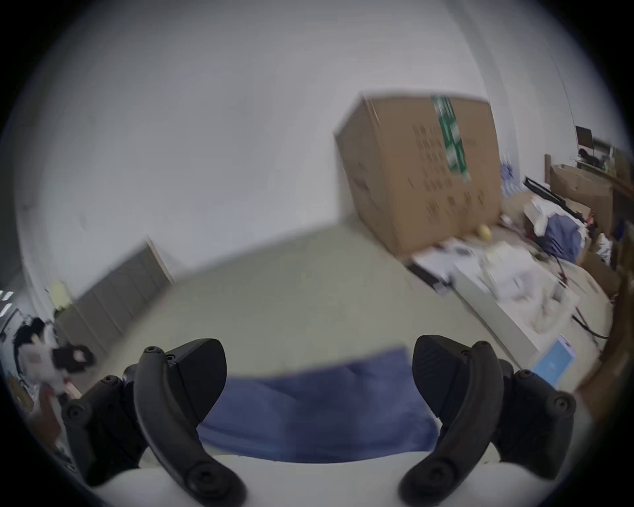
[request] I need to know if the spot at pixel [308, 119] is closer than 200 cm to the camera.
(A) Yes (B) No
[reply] A
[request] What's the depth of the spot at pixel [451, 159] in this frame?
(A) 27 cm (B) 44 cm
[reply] B
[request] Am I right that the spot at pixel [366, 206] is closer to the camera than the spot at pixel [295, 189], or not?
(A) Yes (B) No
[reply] A
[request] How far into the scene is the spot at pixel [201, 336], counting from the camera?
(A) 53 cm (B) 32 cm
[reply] A
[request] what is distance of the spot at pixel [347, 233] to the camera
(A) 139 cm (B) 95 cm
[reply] B
